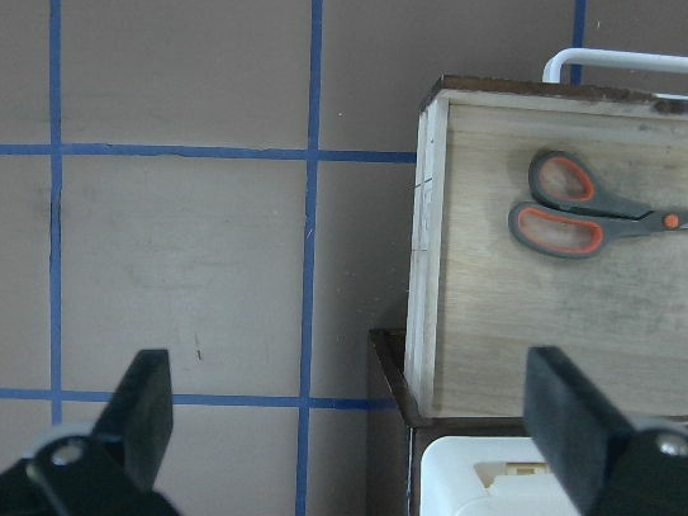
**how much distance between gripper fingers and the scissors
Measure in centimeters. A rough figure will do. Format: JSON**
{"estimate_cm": 33}

